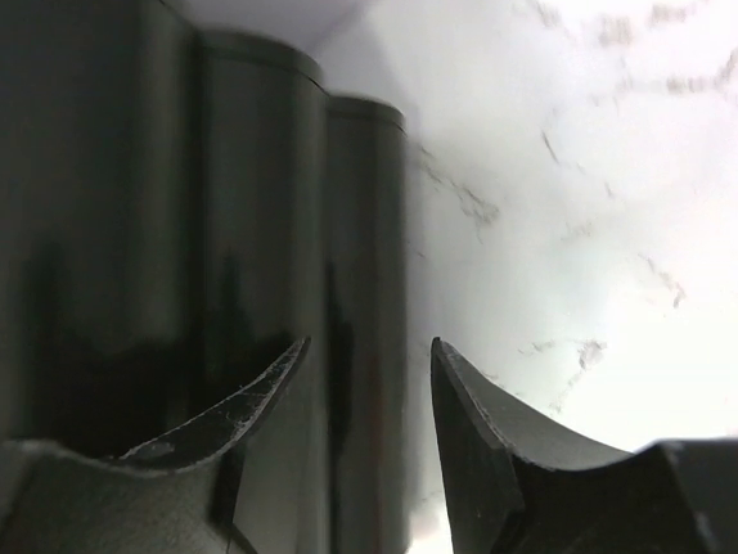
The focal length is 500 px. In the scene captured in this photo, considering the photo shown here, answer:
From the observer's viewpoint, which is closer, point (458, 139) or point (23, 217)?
point (23, 217)

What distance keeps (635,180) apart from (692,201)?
0.069 feet

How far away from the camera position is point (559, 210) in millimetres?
206

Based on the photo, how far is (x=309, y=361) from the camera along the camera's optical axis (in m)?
0.134

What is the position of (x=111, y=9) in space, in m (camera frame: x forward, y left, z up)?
(0.118, 0.060, 0.062)

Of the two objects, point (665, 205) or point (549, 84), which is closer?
point (665, 205)

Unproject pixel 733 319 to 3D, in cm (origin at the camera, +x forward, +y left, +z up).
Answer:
(17.4, -12.9, -1.5)

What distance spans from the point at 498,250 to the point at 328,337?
3.44 inches

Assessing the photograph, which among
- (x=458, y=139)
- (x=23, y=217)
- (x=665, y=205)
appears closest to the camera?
(x=23, y=217)

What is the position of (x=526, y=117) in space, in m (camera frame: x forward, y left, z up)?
(0.214, -0.067, 0.068)

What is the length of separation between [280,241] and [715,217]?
0.154 meters

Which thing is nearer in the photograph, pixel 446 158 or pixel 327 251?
pixel 327 251

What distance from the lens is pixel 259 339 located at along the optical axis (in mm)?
144

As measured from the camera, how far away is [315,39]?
26.8cm

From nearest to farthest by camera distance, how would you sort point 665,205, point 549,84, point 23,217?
point 23,217 < point 665,205 < point 549,84

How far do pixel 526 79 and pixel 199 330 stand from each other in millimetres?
169

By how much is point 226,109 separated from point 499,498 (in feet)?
0.411

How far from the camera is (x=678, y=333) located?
7.20 inches

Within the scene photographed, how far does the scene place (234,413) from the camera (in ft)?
0.304

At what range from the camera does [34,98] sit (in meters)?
0.112

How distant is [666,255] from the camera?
18.5 cm

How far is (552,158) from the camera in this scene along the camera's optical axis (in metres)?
0.208

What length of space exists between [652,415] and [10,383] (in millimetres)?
203
